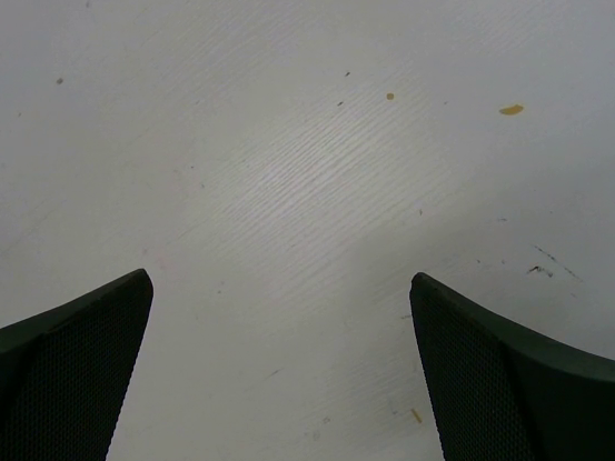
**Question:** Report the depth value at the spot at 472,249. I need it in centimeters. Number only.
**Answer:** 29.5

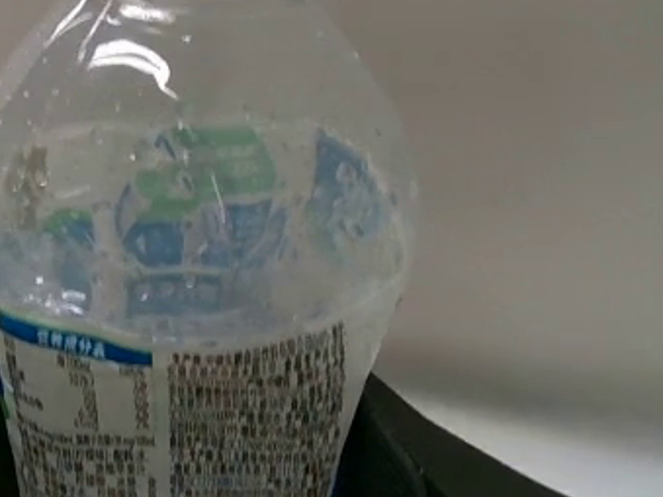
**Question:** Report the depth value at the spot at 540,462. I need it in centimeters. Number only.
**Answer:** 68.5

